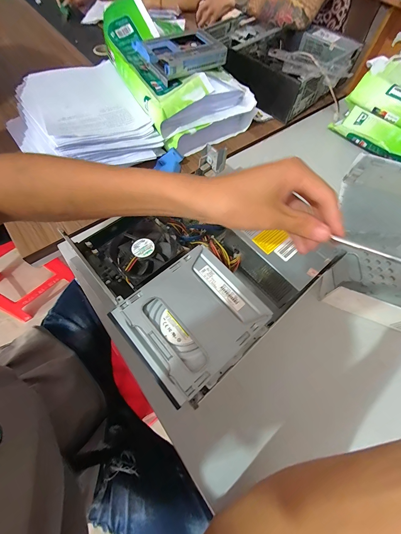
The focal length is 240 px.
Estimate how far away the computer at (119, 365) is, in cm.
39.4
